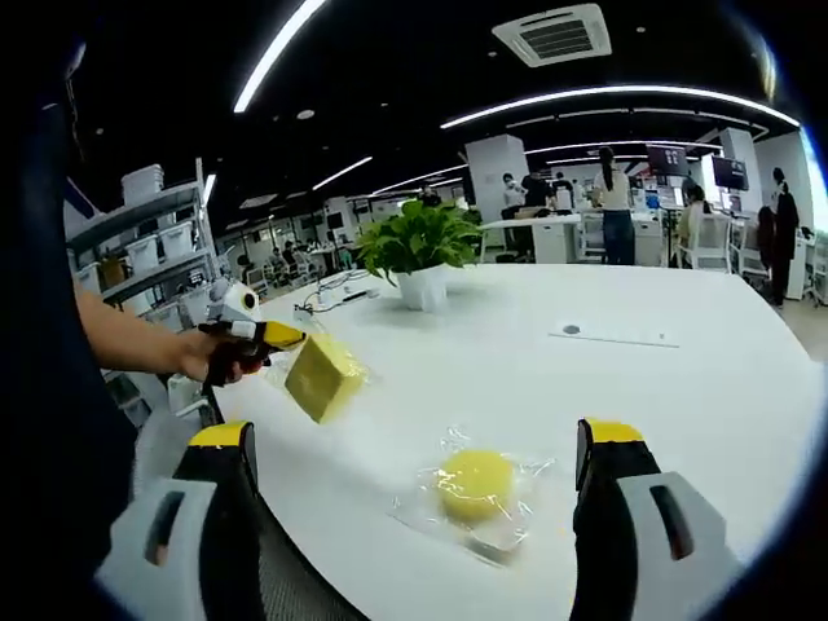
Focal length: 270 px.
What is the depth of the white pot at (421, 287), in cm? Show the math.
Real size: about 13.2 cm
Edge pixels: (402, 294), (446, 286)
Size in the image = sqrt((446 - 402)^2 + (294 - 286)^2) = 45 px
Distance = focal length * real size / size in the image = 270 * 13.2 / 45 = 79.2 cm
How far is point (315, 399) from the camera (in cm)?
25.0
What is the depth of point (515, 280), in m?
0.940
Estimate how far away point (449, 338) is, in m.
0.618
